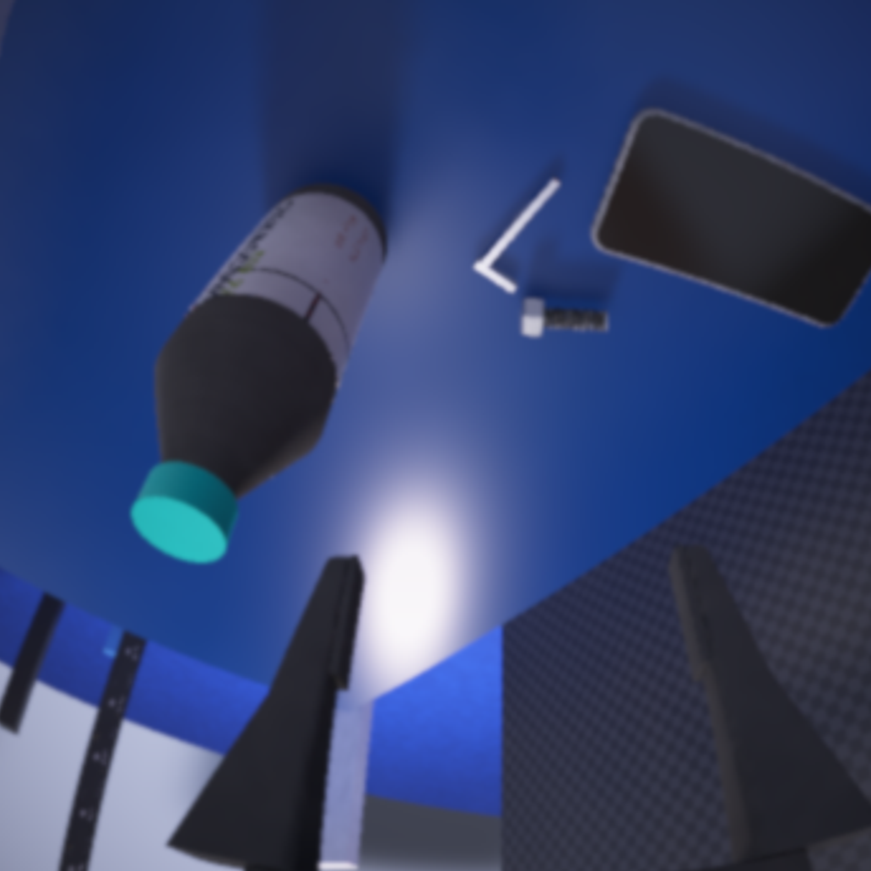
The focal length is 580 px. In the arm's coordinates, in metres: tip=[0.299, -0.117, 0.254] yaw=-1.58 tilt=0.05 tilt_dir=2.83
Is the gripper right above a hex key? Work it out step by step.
Hex key: at (512, 231)
Going straight down, the gripper lands at: (513, 234)
Gap right in the image ≈ 0.000 m
Gap up in the image ≈ 0.001 m
Image right, in the arm's axes = (cos(yaw), sin(yaw)) = (cos(-1.58), sin(-1.58)) = (-0.009, -1.000)
Image up, in the arm's axes = (-sin(yaw), cos(yaw)) = (1.000, -0.009)
Move = gap right * image right + gap up * image up = 0.000 * (-0.009, -1.000) + 0.001 * (1.000, -0.009) = (0.001, 0.000) m
Goal = tip + move = (0.299, -0.117) + (0.001, 0.000) = (0.300, -0.117) m
Length of the move = sqrt(0.001^2 + 0.000^2) = 0.001 m
Lined up (within 0.02 m)? 0.001 < 0.02, so yes
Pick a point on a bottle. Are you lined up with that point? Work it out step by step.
Bottle: at (256, 365)
Going straight down, the gripper lands at: (513, 234)
Gap right in the image ≈ -0.078 m
Gap up in the image ≈ 0.021 m (as if seen from straight overhead; perspective puts the point's pixel below the landing spot)
Image right, in the arm's axes = (cos(yaw), sin(yaw)) = (cos(-1.58), sin(-1.58)) = (-0.009, -1.000)
Image up, in the arm's axes = (-sin(yaw), cos(yaw)) = (1.000, -0.009)
Move = gap right * image right + gap up * image up = -0.078 * (-0.009, -1.000) + 0.021 * (1.000, -0.009) = (0.022, 0.078) m
Goal = tip + move = (0.299, -0.117) + (0.022, 0.078) = (0.321, -0.039) m
Length of the move = sqrt(0.022^2 + 0.078^2) = 0.081 m
Lined up (within 0.02 m)? 0.081 >= 0.02, so no
